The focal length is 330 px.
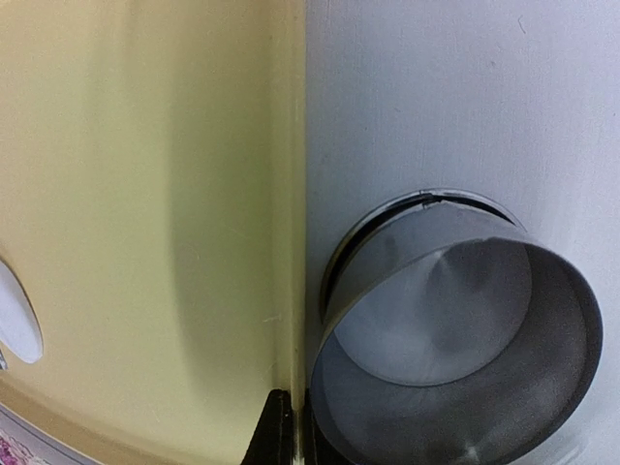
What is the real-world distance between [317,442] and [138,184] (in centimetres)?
7.9

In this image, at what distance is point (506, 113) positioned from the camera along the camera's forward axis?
66 mm

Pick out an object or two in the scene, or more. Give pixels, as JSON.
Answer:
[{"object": "metal ring cutter", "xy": [455, 329]}]

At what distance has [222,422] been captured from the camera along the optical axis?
10.4 cm

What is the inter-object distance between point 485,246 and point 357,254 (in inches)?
1.27

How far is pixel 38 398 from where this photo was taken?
13.2cm

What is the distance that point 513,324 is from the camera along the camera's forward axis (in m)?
0.08

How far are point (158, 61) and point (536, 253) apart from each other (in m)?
0.11

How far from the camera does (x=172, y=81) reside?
7.5 cm

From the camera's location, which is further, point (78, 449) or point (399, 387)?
point (78, 449)

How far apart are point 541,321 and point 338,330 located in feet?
0.20

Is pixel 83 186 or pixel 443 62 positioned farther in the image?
pixel 83 186

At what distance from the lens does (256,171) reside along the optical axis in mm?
78

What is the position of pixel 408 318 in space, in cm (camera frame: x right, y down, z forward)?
(2.7, 2.2, 8.2)

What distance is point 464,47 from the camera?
64 mm

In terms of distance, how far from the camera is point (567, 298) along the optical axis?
0.240 feet

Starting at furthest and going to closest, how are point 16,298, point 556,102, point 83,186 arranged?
1. point 16,298
2. point 83,186
3. point 556,102

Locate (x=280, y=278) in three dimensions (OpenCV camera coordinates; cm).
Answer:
(-0.6, 1.1, 8.4)
